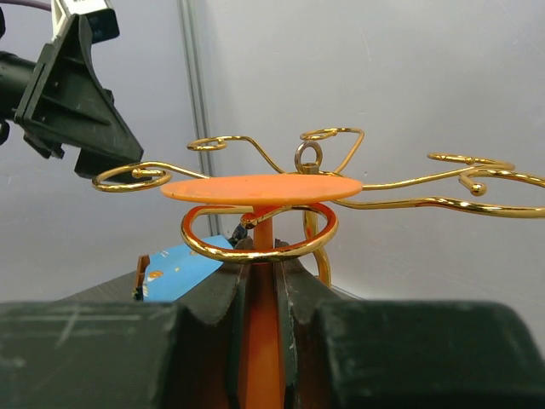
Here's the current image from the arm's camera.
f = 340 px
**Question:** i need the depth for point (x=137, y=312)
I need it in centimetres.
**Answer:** 3.4 centimetres.

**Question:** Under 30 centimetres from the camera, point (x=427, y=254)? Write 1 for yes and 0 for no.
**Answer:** 0

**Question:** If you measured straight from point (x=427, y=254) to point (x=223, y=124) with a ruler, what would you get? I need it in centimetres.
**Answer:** 55.1 centimetres.

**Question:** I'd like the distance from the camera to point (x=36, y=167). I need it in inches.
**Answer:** 26.5 inches.

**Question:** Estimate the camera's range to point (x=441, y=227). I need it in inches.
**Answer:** 19.5 inches.

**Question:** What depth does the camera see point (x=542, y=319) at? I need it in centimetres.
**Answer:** 42.9 centimetres.

